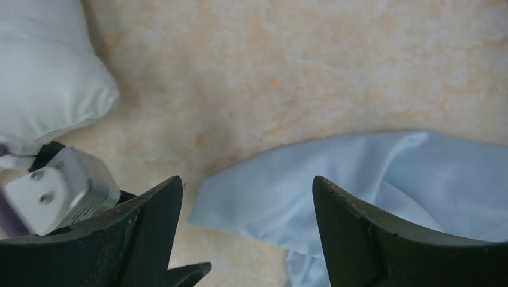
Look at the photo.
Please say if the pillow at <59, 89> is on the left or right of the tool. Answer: left
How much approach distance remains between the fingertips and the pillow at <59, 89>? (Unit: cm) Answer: 13.0
